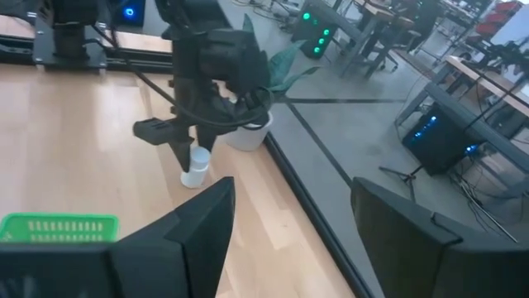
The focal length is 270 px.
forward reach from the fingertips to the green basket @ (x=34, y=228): 174 mm
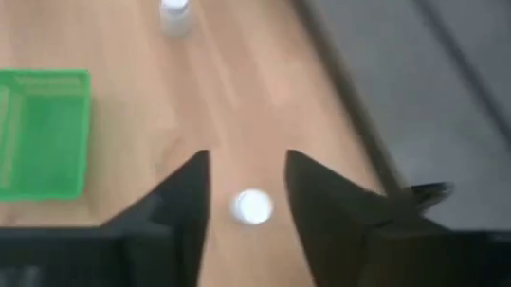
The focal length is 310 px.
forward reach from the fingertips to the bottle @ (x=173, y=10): 341 mm
